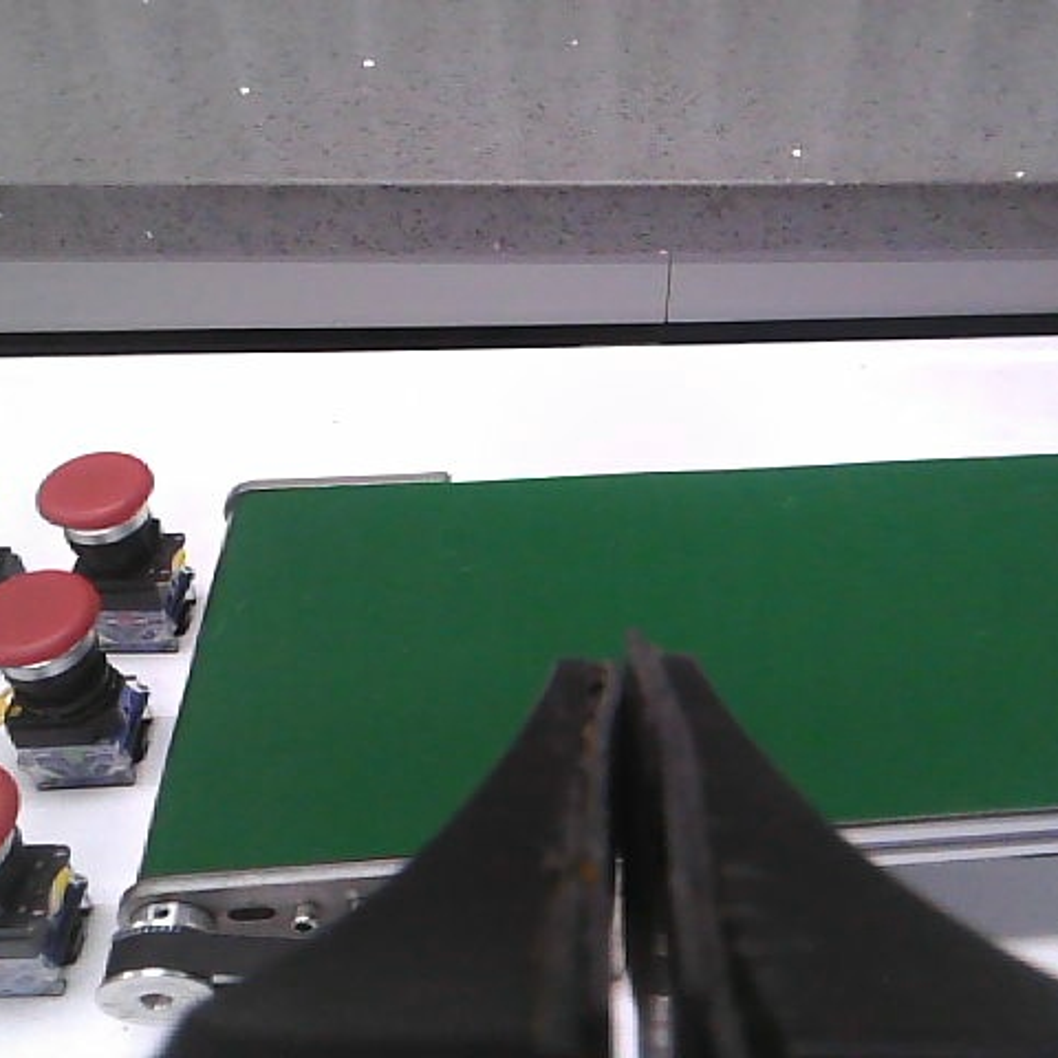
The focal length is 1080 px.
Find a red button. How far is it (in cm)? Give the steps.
Position in the image: (98, 490)
Opposite edges: (38, 491), (150, 491)
Apparent span = 150 - 38 = 112 px
Physical span ~ 3.7 cm
Depth = focal length * physical span / apparent span = 1080 * 3.7 / 112 = 35.7 cm
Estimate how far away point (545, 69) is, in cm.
62.5
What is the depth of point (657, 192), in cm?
52.4
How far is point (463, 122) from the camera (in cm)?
56.6
